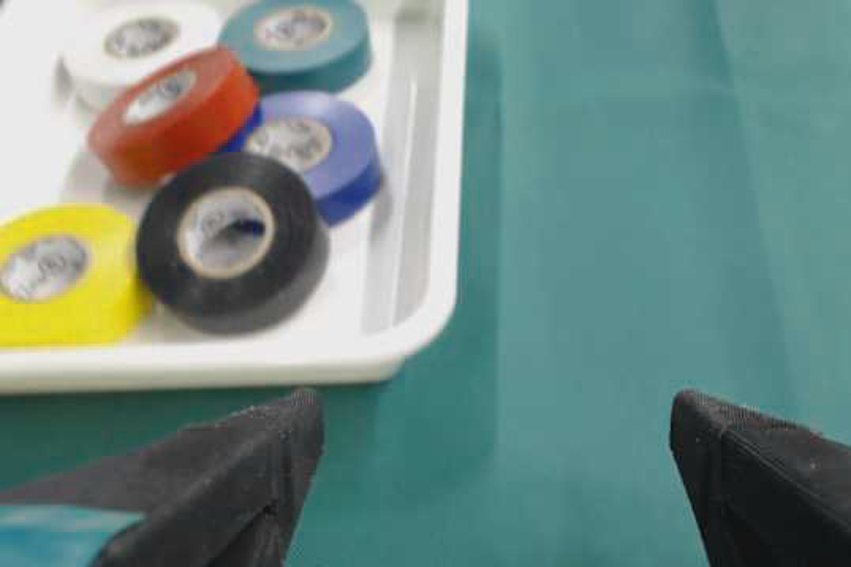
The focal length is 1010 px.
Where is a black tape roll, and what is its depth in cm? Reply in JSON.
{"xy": [233, 244], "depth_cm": 41.3}
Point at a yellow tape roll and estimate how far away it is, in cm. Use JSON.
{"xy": [57, 284], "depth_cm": 40.0}
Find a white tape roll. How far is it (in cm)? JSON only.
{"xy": [127, 40], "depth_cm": 48.5}
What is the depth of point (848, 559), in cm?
9.8
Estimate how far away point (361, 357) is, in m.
0.325
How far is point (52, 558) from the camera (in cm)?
9.4
